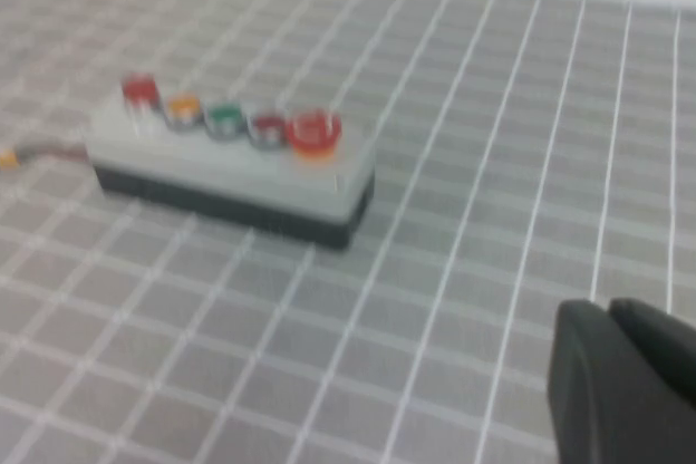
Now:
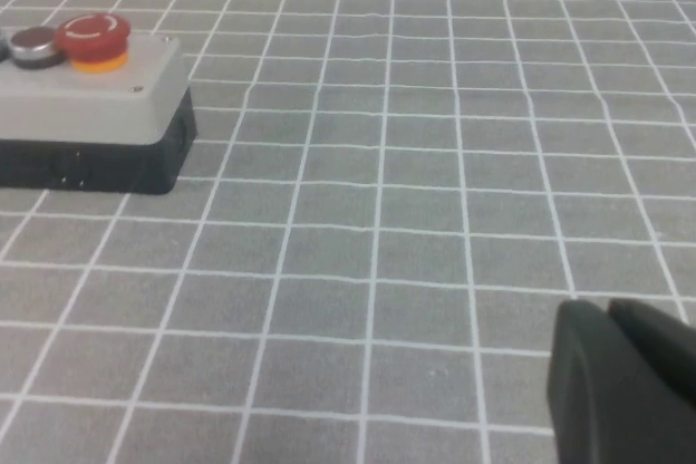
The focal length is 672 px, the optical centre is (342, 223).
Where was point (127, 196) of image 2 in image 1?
[312, 245]
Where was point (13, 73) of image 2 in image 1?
[248, 149]
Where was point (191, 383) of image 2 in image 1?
[347, 425]
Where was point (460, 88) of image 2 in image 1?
[609, 191]
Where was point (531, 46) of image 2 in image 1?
[687, 156]
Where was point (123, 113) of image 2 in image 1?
[325, 192]
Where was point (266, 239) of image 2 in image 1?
[416, 311]
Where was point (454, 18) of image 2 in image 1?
[619, 111]
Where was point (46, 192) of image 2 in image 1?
[251, 229]
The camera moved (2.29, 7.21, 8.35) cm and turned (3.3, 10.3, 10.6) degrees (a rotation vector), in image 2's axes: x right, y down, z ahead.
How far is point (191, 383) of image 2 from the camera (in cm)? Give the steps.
In image 1: (347, 425)
Lens distortion: small
Without the rotation = (347, 425) rotated by (-3.3, -10.3, -10.6) degrees = (267, 477)
Disparity in y = 477 - 383 = 94 px
Pixels from centre = 477 - 223 = 254 px
Depth = (focal length * move down - pixels from centre * move ahead) / disparity = (672 * 7.21 - 254 * 8.35) / 94 = (4845.12 - 2120.9) / 94 = 2724.22 / 94 = 29.0 cm
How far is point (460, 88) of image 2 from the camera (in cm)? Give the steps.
In image 1: (609, 191)
Lens distortion: small
Without the rotation = (609, 191) rotated by (-3.3, -10.3, -10.6) degrees = (471, 195)
Disparity in y = 195 - 88 = 107 px
Pixels from centre = 195 - 223 = -28 px
Depth = (focal length * move down - pixels from centre * move ahead) / disparity = (672 * 7.21 - (-28) * 8.35) / 107 = (4845.12 - (-233.8)) / 107 = 5078.92 / 107 = 47.5 cm
